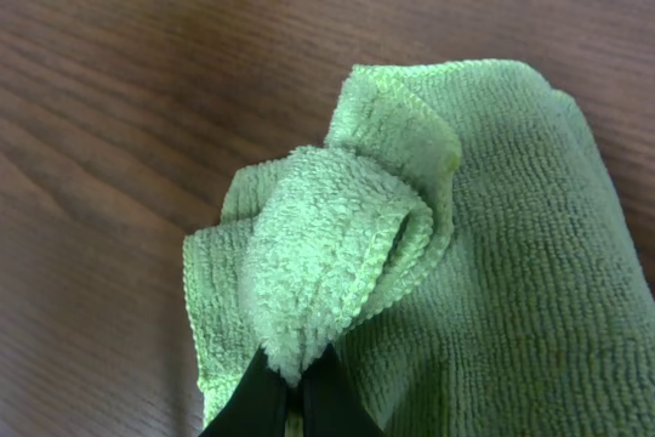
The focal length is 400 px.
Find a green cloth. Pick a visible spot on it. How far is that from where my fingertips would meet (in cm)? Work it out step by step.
Where the fingertips would meet: at (292, 361), depth: about 9.5 cm
Green cloth: at (460, 271), depth: about 10.5 cm
Ahead = object depth - fingertip depth = 10.5 - 9.5 = 1.0 cm
Right of the fingertips: about 4.5 cm
Down from the fingertips: about -2.0 cm
Total distance = sqrt(ahead^2 + right^2 + down^2) = sqrt(1.0^2 + 4.5^2 + (-2.0)^2) = 5.0 cm
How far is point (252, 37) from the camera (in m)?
0.191
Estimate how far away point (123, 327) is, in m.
0.152
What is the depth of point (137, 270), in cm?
15.9
